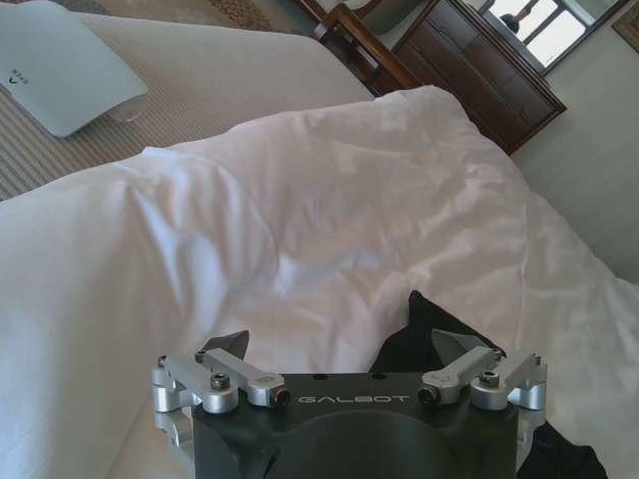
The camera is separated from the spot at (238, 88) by 0.91 metres.
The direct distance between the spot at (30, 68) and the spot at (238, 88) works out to 0.45 metres.
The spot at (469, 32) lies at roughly 2.67 metres from the camera.
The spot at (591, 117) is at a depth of 2.93 metres.
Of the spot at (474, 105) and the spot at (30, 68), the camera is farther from the spot at (474, 105).
